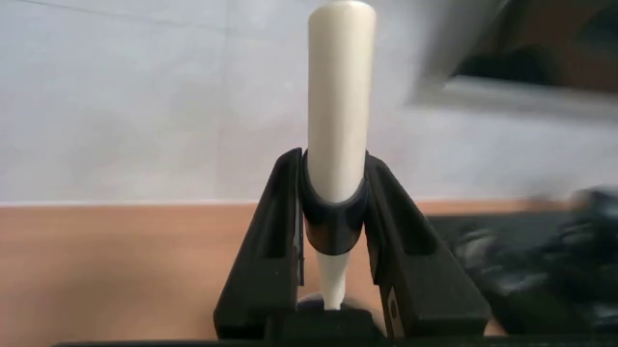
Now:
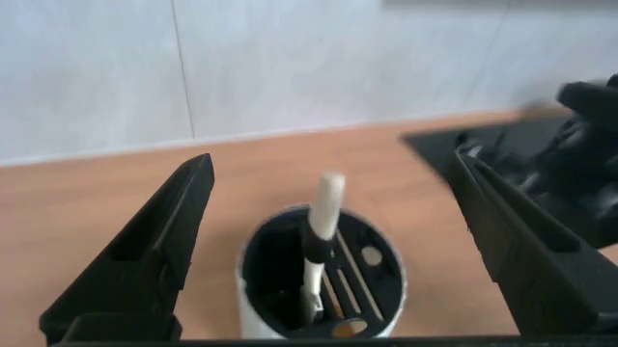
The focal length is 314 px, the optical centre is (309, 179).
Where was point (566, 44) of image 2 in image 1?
[568, 148]
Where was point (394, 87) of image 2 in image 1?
[406, 170]
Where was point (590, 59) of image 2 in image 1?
[591, 163]
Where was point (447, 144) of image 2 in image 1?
[452, 229]
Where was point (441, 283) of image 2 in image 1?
out of view
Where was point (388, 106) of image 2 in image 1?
hidden
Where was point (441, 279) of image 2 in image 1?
out of view
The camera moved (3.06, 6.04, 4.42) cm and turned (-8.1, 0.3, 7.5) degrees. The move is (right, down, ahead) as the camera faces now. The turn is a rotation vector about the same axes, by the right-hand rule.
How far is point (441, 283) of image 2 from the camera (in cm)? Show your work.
Same point in image 1: out of view, so can't triangulate
Depth by eye ≈ 51.2 cm
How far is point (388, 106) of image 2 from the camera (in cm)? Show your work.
Same point in image 1: hidden, so can't triangulate
Depth by eye ≈ 85.1 cm
